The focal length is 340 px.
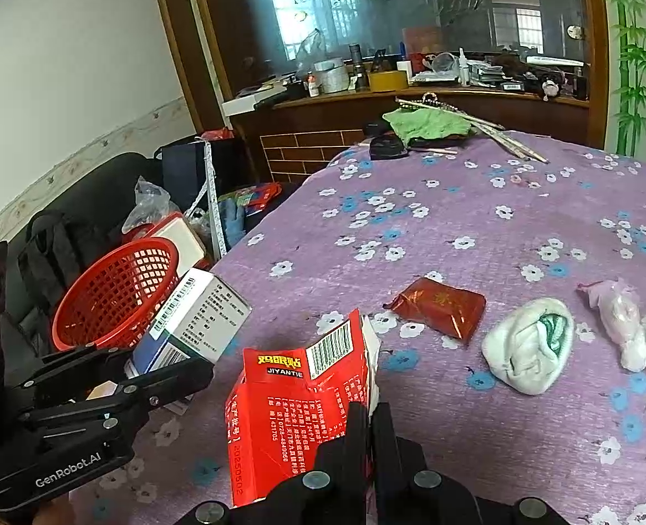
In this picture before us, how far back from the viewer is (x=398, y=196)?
45.9cm

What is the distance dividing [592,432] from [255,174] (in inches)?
55.49

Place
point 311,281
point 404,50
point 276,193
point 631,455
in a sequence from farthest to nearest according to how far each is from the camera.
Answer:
point 276,193
point 404,50
point 311,281
point 631,455

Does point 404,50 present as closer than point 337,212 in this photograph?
No

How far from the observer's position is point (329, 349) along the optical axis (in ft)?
0.503

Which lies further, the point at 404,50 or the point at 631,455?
the point at 404,50

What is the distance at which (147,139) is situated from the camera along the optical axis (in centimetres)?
142.9

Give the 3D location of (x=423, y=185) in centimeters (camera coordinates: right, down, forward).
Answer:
(14.2, -11.6, 47.4)

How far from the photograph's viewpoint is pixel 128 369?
6.79 inches

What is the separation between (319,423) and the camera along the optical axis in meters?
0.134

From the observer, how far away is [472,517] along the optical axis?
50mm

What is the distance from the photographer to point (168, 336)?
0.166 metres

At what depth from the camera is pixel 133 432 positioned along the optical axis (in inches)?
4.67

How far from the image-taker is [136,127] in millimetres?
1368

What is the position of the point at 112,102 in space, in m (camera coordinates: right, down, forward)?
(-0.982, -0.784, 1.231)

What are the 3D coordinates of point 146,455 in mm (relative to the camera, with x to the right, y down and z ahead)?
(-147, 145, 213)

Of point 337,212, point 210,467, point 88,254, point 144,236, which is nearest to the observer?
point 210,467

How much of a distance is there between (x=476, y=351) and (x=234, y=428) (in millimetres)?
181

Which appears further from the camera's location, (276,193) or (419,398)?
(276,193)

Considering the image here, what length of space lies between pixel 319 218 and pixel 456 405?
1.018ft

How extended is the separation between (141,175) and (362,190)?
109.4cm

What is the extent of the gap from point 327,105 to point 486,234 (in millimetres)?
796

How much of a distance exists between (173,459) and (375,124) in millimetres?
662
